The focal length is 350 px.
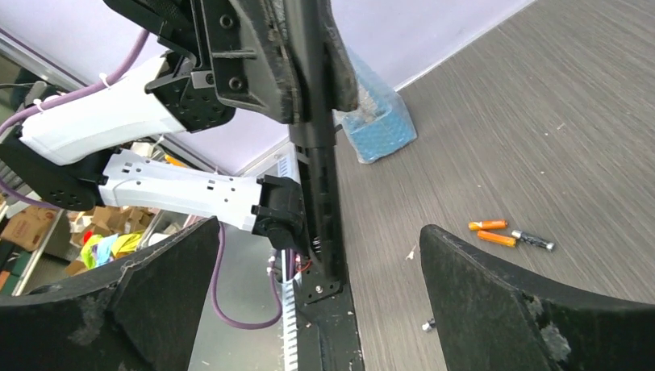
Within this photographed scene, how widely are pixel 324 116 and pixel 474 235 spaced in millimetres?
359

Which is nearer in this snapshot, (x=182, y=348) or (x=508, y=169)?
(x=182, y=348)

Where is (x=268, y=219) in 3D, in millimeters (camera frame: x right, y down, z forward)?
(-79, 46, 463)

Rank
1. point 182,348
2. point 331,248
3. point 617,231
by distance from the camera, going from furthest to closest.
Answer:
1. point 617,231
2. point 331,248
3. point 182,348

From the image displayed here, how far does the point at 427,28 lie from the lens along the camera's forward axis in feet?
2.141

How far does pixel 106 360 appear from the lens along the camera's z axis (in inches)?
2.88

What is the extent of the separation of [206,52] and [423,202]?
38.1 centimetres

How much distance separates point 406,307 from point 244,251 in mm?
378

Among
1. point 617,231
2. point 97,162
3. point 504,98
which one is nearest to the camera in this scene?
point 617,231

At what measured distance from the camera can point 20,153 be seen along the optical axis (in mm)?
354

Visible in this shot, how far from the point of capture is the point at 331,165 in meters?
0.139

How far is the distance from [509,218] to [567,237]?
0.205 ft

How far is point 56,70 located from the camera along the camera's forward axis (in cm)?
61.9

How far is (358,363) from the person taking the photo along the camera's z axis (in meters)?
0.435

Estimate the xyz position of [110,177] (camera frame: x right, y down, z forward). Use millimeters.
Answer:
(-267, -10, 423)

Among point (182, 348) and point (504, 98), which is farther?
point (504, 98)

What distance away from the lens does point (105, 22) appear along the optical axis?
586mm

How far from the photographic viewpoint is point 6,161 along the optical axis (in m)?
0.359

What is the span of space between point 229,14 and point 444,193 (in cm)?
39.1

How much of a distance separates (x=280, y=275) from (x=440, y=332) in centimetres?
50.0

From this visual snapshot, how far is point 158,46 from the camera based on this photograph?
626mm

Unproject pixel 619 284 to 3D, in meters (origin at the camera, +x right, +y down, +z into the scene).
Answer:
(0.271, 0.092, 0.322)

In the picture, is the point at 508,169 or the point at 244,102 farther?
the point at 508,169
